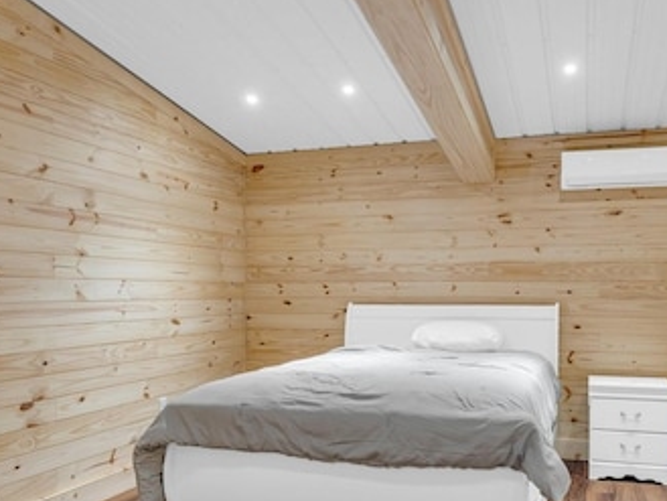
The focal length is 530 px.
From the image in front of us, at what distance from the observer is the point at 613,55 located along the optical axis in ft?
8.79

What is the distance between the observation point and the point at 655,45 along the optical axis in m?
2.55

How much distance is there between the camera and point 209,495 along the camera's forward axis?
7.56ft

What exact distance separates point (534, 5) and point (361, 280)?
2378 millimetres

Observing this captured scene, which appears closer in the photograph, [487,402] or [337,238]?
[487,402]

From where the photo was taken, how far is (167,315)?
3.79m

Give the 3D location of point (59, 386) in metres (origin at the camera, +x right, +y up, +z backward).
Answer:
(-1.38, -0.72, -3.02)

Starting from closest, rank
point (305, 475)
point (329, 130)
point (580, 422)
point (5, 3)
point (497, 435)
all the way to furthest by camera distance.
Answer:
1. point (497, 435)
2. point (305, 475)
3. point (5, 3)
4. point (580, 422)
5. point (329, 130)

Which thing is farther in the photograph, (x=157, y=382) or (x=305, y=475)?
(x=157, y=382)

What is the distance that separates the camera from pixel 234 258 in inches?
178

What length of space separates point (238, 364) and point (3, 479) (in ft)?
6.46

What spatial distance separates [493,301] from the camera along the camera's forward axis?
12.4ft

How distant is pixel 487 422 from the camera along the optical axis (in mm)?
1835

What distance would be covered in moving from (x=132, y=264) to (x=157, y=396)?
87 centimetres

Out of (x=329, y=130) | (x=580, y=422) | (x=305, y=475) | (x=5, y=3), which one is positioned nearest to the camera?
(x=305, y=475)

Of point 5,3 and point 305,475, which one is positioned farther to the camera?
point 5,3

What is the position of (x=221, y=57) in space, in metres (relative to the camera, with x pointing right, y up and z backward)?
(-0.59, 1.07, -3.27)

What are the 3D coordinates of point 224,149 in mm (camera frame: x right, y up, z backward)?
(-802, 770, -4441)

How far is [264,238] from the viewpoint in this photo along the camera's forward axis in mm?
4604

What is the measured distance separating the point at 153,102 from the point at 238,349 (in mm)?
1949

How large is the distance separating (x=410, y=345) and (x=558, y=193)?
1526mm

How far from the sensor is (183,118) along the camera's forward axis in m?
4.00

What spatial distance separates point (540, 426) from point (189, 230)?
2919mm
